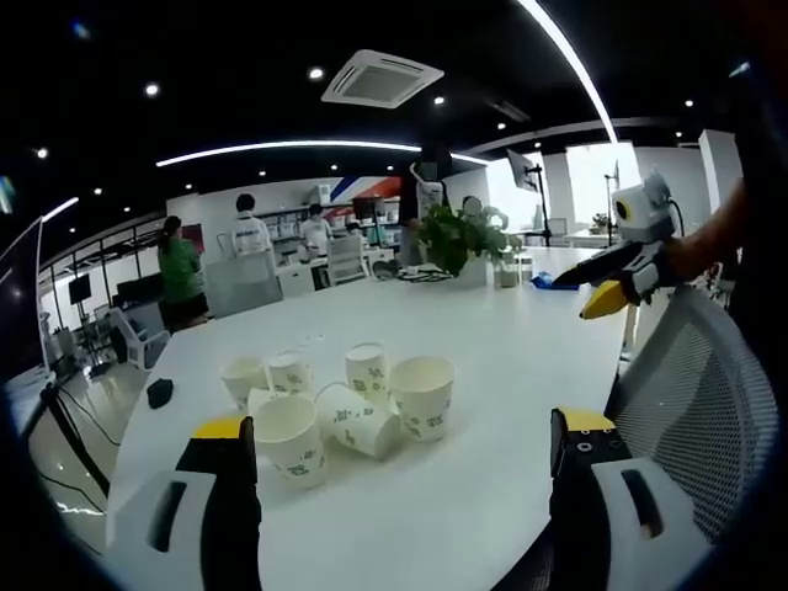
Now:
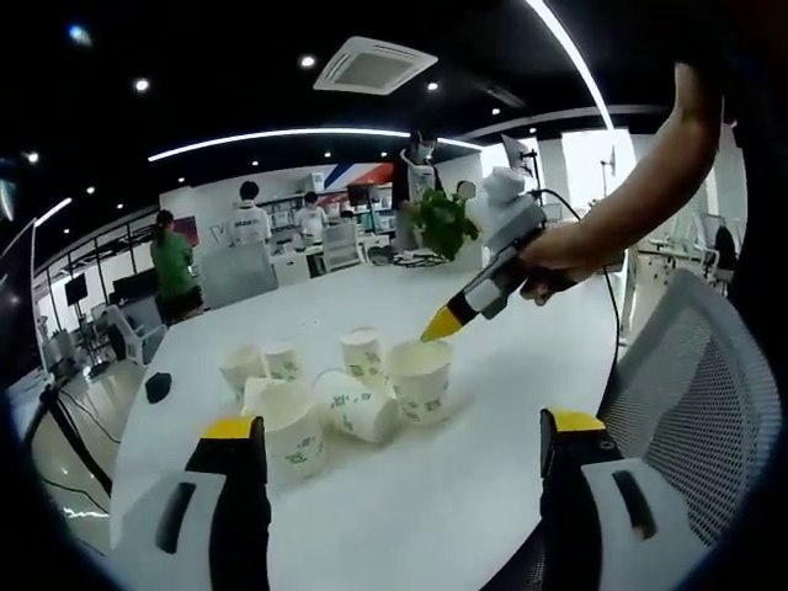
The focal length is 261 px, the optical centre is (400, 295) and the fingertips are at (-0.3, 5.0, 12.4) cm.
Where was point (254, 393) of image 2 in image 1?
[257, 405]
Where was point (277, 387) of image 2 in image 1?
[280, 399]
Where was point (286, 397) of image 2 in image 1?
[289, 409]
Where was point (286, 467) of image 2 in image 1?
[287, 478]
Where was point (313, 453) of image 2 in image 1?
[314, 466]
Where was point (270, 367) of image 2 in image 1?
[273, 379]
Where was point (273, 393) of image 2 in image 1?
[276, 405]
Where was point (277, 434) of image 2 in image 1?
[279, 445]
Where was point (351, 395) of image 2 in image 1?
[353, 410]
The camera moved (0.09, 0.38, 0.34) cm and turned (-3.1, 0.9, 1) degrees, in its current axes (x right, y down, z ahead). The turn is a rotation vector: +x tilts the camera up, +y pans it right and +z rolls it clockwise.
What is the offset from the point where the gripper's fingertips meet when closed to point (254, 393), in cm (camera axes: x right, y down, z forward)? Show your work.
Match in image 1: (257, 405)
Lens distortion: too large to triangulate
Depth by eye ≈ 25.2 cm
Right of the camera ≈ -16.9 cm
Down from the camera ≈ 11.4 cm
Offset = (right, down, depth) - fingertips = (-16.9, 11.4, 25.2) - (-0.3, 5.0, 12.4) = (-16.6, 6.4, 12.8) cm
Between the fingers? no
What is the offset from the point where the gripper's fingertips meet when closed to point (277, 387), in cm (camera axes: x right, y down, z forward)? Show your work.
Match in image 1: (280, 399)
Lens distortion: too large to triangulate
Depth by eye ≈ 23.5 cm
Right of the camera ≈ -12.6 cm
Down from the camera ≈ 9.5 cm
Offset = (right, down, depth) - fingertips = (-12.6, 9.5, 23.5) - (-0.3, 5.0, 12.4) = (-12.3, 4.5, 11.1) cm
Between the fingers? no
